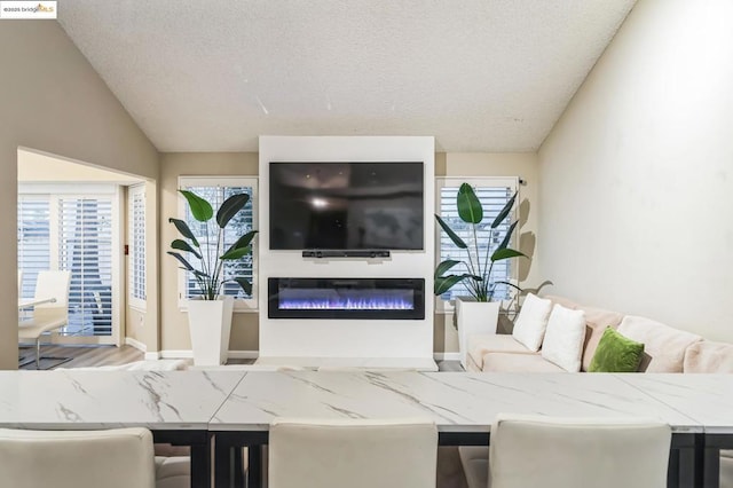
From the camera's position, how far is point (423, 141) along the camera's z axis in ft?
15.2

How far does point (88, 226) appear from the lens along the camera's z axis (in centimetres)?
546

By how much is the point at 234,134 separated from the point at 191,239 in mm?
1246

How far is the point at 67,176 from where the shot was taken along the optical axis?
202 inches

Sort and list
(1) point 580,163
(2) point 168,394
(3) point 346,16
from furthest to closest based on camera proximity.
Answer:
1. (1) point 580,163
2. (3) point 346,16
3. (2) point 168,394

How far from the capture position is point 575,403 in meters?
1.26

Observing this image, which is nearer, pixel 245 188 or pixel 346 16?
pixel 346 16

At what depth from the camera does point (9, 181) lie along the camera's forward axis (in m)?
2.86

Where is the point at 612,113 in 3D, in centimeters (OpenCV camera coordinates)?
(204, -108, 351)

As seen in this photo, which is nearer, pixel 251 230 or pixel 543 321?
pixel 543 321

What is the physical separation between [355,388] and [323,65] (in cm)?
322

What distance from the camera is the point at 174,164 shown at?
16.3 ft

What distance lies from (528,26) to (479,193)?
76.1 inches

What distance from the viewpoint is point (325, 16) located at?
3.34 metres

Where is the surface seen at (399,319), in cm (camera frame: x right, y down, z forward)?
(36, 82, 464)

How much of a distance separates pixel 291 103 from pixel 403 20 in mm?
1405

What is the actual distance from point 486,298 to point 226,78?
3.42 meters

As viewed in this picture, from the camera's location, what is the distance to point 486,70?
3.83m

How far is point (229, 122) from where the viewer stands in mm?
4488

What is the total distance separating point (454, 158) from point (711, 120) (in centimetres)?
267

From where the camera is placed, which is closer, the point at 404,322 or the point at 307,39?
the point at 307,39

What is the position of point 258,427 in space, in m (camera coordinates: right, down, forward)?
(-0.28, 0.48, 1.11)

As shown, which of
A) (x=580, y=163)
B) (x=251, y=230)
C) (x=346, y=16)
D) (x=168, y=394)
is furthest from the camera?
(x=251, y=230)
